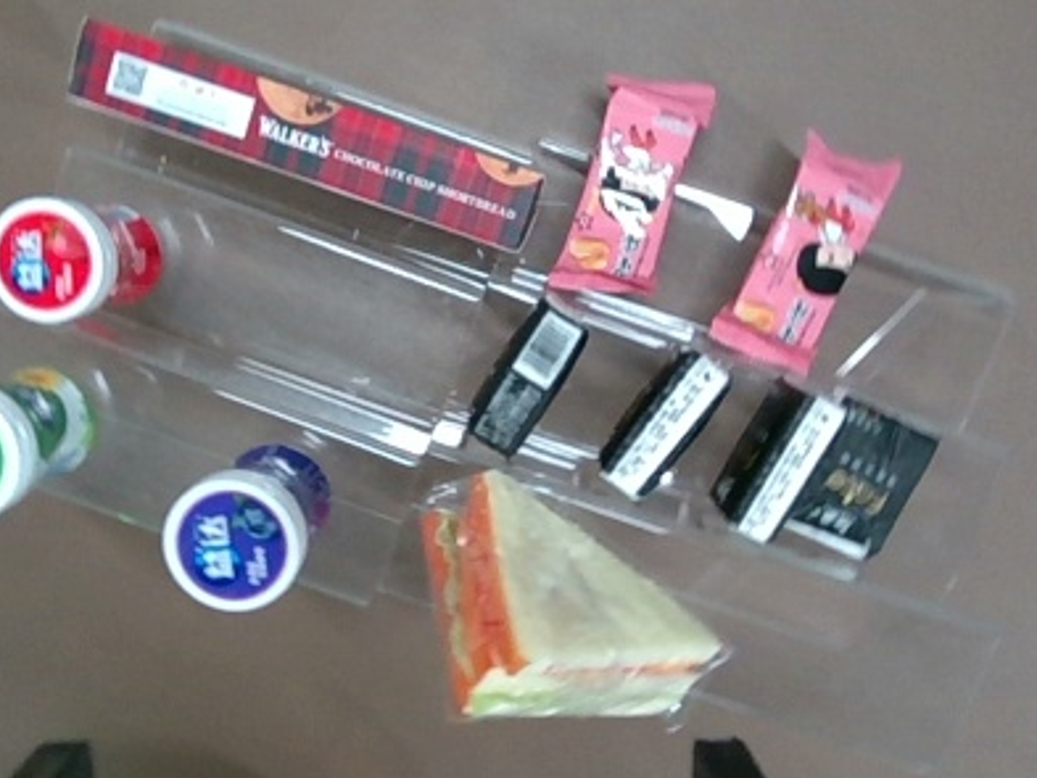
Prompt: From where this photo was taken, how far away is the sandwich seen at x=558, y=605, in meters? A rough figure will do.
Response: 0.41 m.

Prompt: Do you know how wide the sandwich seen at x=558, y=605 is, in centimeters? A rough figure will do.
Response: 13 cm.

